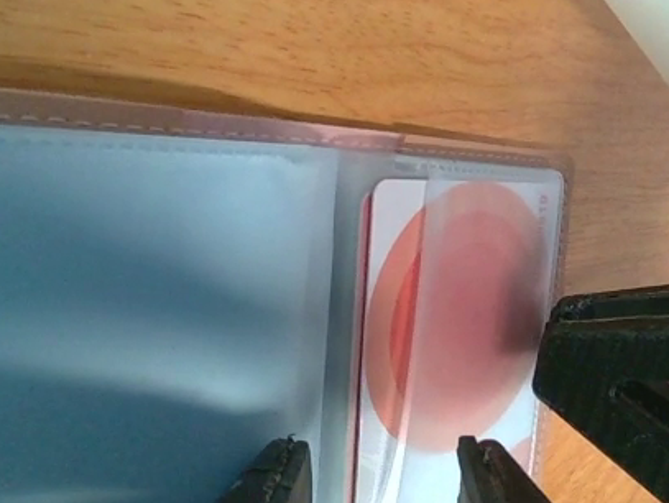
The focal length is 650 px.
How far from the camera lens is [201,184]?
0.284 ft

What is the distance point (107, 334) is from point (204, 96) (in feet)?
0.116

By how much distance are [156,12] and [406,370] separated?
2.74 inches

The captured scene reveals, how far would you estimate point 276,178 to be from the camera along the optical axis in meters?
0.094

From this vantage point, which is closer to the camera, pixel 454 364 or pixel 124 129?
pixel 124 129

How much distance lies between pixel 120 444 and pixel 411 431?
0.053 metres

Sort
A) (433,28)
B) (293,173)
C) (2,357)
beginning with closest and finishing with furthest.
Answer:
(2,357), (293,173), (433,28)

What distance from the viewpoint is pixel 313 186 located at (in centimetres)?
9.9

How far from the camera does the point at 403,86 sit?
116 mm

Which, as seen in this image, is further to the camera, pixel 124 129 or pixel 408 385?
pixel 408 385

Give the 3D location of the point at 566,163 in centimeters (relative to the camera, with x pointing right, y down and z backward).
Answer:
(5.6, -2.1, -15.3)

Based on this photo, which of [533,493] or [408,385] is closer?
[533,493]

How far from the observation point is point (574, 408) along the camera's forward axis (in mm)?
121

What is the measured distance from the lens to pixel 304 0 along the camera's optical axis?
0.100m

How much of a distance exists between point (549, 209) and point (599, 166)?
36 mm

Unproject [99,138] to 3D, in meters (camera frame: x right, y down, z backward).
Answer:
(-0.028, -0.013, -0.078)

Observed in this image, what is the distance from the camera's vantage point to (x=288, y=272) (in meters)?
0.097

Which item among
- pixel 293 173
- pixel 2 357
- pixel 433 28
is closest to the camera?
pixel 2 357

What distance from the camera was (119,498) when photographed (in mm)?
85

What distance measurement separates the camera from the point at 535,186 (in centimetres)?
13.4

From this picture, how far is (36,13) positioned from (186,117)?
0.85 inches

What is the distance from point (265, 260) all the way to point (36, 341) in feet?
0.104

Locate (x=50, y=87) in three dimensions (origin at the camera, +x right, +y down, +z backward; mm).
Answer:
(-34, -20, -80)
